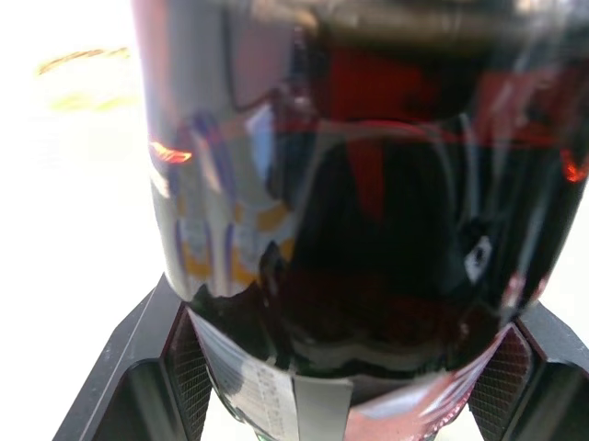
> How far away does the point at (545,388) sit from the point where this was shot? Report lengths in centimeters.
6.0 cm.
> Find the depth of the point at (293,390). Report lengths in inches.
2.3 in.
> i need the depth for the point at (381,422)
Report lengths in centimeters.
6.2 cm.
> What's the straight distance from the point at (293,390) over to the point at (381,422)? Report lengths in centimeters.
1.8 cm.
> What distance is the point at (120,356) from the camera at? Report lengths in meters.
0.061 m.
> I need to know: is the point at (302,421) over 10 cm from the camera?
No.
